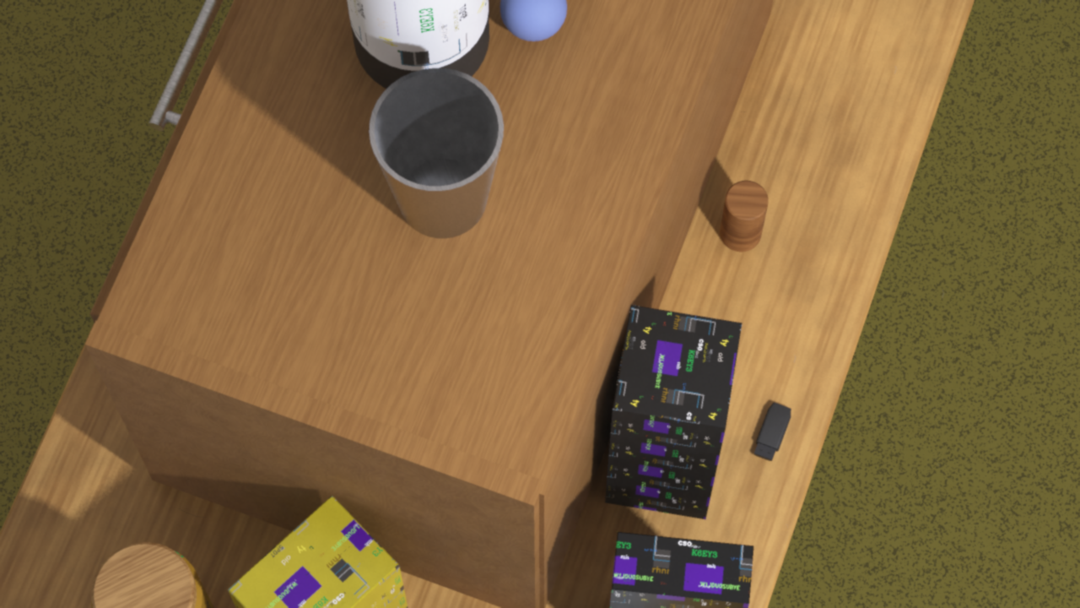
<question>The surface at (317, 319) is how far from the camera (m)? Leave out the unit.</question>
<answer>1.62</answer>
<question>Next: depth of the surface at (172, 5) minus depth of the box at (671, 410). Give it in m. Leave out the unit.</question>
<answer>1.40</answer>
<question>Estimate depth: the plug at (772, 431). Give it in m. Leave out the unit.</question>
<answer>1.89</answer>
<question>How far into the scene is the surface at (737, 245), counting from the camera (m)? Leave out the unit.</question>
<answer>1.94</answer>
<question>The cylinder at (743, 215) vs the cup at (438, 148), which is nearer the lens?</question>
<answer>cup</answer>
<question>What's the depth of the surface at (401, 511) in this frame (m)? Leave out the unit.</question>
<answer>1.70</answer>
